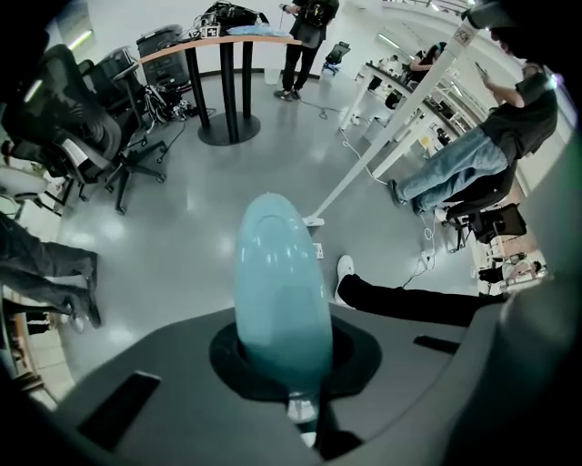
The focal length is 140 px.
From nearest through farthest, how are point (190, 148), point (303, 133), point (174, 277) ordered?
1. point (174, 277)
2. point (190, 148)
3. point (303, 133)

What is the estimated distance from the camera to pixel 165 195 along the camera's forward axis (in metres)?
0.75

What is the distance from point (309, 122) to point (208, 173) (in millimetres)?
1195

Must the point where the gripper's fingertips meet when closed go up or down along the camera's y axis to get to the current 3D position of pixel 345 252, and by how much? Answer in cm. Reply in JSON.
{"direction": "down", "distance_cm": 8.5}

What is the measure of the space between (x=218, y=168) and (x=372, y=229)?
4.064 ft

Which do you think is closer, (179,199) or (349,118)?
(179,199)

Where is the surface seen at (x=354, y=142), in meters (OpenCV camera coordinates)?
(0.721, -1.003, 1.305)

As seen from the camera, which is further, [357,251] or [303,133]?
[303,133]

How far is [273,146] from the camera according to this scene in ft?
3.44

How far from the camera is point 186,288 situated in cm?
62.2

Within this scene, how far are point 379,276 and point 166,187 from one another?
5.429 ft

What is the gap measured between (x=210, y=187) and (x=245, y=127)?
28.58 inches

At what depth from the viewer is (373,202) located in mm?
1062

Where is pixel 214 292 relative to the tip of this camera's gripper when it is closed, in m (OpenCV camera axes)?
(-0.415, 0.274, 0.540)

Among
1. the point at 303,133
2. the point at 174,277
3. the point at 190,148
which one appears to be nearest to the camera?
the point at 174,277

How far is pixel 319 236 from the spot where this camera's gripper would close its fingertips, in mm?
780

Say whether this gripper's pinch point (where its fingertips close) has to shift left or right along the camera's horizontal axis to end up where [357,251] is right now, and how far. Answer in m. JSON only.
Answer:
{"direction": "right", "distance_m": 0.460}

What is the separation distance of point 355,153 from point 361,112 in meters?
1.37

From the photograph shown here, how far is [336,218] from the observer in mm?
932

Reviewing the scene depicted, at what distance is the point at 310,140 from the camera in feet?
3.81

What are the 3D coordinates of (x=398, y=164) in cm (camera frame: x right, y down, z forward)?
(140.7, -87.4, 140.3)

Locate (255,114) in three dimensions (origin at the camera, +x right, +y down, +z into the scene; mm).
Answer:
(-359, -1247, 1175)

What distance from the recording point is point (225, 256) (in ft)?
2.37

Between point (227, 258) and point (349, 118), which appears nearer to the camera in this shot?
point (227, 258)

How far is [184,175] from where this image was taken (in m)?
0.82

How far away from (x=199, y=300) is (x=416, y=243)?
70.23 inches

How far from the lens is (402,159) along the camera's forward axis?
1.48 metres
